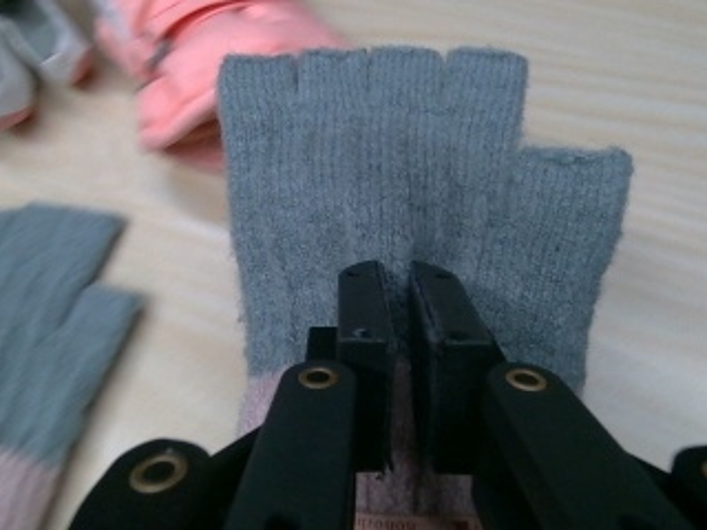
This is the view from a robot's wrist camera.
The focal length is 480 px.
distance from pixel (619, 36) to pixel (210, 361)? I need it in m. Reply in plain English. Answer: It comes to 0.234 m.
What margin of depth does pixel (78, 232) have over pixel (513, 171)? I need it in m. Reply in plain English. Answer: That's about 0.082 m.
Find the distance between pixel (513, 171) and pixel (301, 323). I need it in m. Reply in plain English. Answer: Roughly 0.066 m in a straight line.
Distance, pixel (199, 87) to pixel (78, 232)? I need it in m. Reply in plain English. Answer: Approximately 0.085 m.
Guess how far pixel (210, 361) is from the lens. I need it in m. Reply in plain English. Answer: That's 0.180 m.
